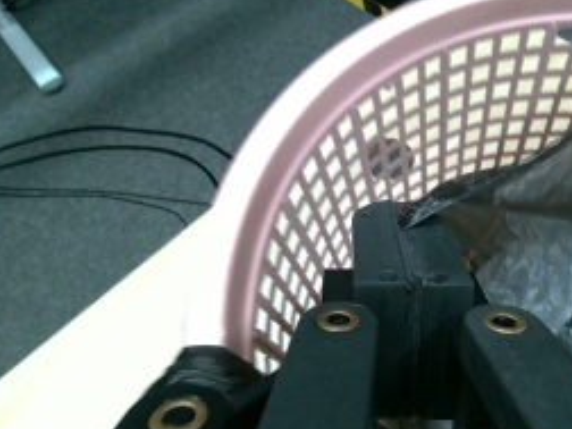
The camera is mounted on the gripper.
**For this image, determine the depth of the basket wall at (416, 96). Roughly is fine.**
0.2 m

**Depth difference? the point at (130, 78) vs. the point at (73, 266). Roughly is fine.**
0.3 m

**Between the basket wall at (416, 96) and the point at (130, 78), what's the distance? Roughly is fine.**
1.5 m

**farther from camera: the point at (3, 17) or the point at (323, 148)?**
the point at (3, 17)

